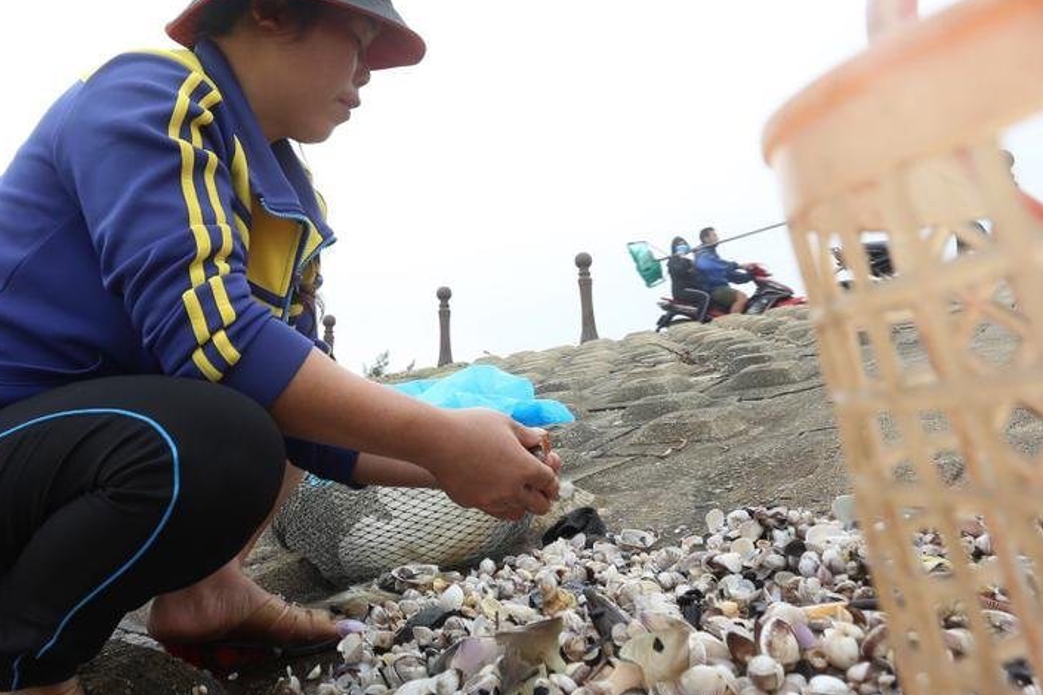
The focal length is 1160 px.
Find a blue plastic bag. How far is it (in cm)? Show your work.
Location: (488, 395)
Edge pixels: (391, 386), (574, 416)
Size in pixels = √((574 - 391)² + (416 - 386)²) = 185 px
True size ≈ 28.4 cm
Depth = focal length · true size / size in pixels = 1160 · 28.4 / 185 = 178.1 cm
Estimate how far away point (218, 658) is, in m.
1.400
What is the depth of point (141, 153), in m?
1.167
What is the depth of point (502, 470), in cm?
118.0
